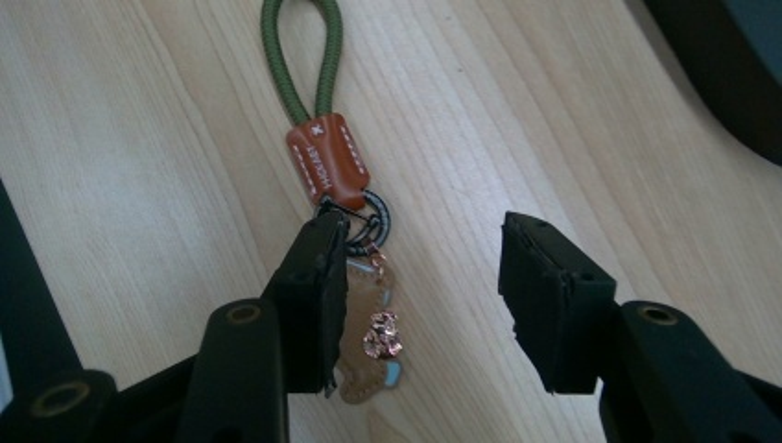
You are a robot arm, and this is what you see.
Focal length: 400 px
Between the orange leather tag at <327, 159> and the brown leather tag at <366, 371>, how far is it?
87 millimeters
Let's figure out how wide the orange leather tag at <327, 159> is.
24 millimeters
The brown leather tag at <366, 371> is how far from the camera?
162 millimeters
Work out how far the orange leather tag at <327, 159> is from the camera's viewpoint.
159 millimeters
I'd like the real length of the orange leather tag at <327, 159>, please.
38 millimeters
